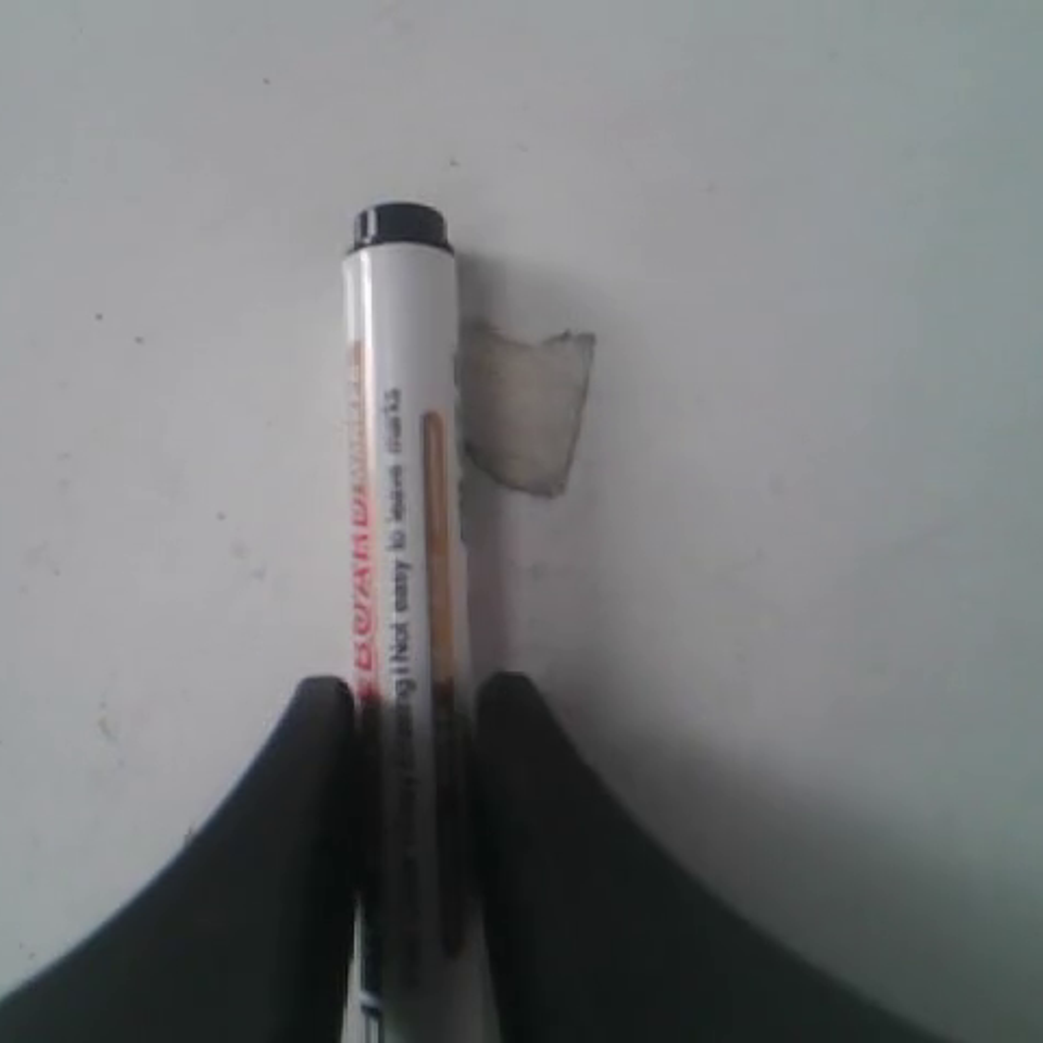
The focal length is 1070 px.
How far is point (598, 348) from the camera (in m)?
0.130
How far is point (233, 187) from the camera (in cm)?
14.4
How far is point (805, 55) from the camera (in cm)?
13.4
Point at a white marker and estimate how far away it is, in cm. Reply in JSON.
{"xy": [398, 266], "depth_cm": 11.8}
